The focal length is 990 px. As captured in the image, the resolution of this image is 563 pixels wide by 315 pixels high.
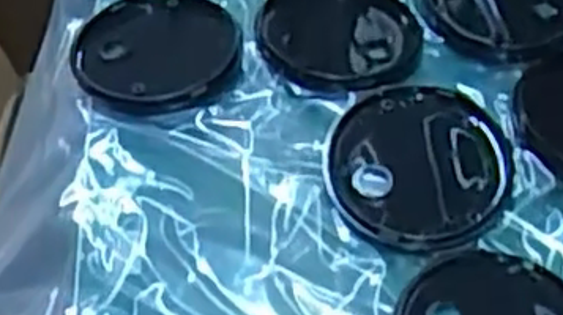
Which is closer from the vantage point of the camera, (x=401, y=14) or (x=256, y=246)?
(x=256, y=246)

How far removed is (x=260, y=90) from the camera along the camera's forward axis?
1.460ft

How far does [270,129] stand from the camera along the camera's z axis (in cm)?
43.0

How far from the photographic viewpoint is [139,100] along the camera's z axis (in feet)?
1.416

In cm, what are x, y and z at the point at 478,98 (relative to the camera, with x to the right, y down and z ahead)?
(8.7, -2.6, 43.4)

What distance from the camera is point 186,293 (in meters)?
0.390

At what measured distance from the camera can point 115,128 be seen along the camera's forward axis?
42.0 cm

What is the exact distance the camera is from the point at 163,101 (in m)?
0.431

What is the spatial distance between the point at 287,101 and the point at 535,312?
14.0cm

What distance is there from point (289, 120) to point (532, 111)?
109 millimetres

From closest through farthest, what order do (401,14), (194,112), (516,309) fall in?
1. (516,309)
2. (194,112)
3. (401,14)

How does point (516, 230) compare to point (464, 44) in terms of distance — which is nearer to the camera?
point (516, 230)

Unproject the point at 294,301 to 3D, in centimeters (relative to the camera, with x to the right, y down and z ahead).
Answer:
(0.5, 5.7, 38.7)

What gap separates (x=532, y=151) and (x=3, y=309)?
25.4 cm

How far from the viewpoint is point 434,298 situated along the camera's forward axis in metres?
0.384

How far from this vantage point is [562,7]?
1.582 feet

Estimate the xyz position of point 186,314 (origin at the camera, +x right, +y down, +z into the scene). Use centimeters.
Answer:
(-3.7, 6.1, 38.5)

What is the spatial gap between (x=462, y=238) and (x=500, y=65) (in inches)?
3.99

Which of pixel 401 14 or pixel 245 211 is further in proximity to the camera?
pixel 401 14

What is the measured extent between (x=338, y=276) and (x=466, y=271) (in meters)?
0.051

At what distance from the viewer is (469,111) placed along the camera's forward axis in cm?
43.1

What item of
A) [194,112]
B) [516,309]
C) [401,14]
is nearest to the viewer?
[516,309]

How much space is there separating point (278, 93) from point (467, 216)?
0.102 meters
